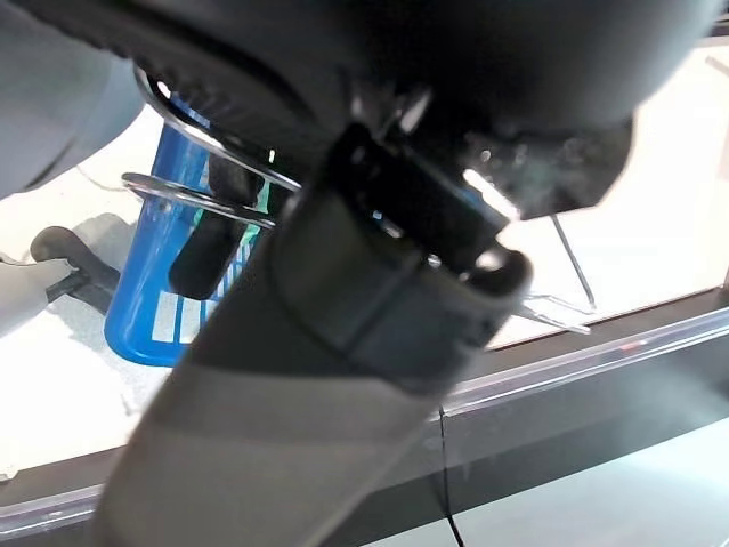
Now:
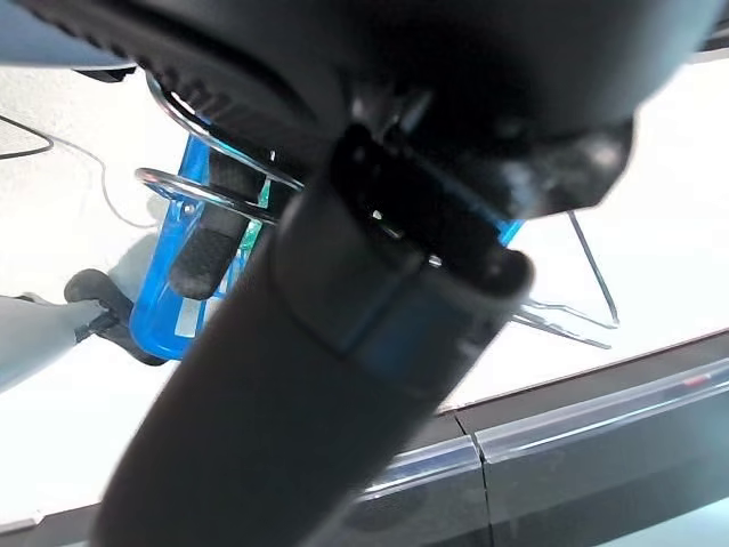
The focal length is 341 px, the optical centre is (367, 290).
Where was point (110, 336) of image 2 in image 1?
[82, 296]
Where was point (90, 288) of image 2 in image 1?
[58, 247]
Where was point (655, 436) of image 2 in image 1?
[592, 394]
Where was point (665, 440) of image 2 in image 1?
[600, 397]
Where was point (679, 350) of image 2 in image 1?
[620, 319]
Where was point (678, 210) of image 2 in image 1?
[632, 191]
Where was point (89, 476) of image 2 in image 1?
[64, 432]
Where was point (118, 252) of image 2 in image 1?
[86, 210]
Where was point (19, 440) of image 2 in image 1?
out of view
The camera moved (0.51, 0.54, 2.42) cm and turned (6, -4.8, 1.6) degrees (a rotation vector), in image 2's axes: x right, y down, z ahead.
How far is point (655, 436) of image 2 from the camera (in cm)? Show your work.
Match in image 1: (592, 394)
Lens distortion: small
Without the rotation = (592, 394) rotated by (-6, 4.8, -1.6) degrees = (649, 435)
Parallax in x = 649 - 655 = -6 px, too small to triangulate
Depth by eye ≈ 58.1 cm
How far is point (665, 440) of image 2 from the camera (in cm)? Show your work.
Match in image 1: (600, 397)
Lens distortion: small
Without the rotation = (600, 397) rotated by (-6, 4.8, -1.6) degrees = (659, 439)
Parallax in x = 659 - 665 = -6 px, too small to triangulate
Depth by eye ≈ 58.7 cm
